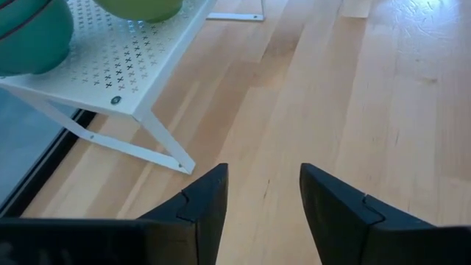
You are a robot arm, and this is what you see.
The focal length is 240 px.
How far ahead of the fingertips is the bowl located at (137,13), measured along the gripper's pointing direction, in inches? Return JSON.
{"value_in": 5.9}

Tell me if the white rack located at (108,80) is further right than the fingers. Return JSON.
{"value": false}

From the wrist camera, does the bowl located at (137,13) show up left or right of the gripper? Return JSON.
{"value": "left"}

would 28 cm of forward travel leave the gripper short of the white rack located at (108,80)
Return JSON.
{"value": false}

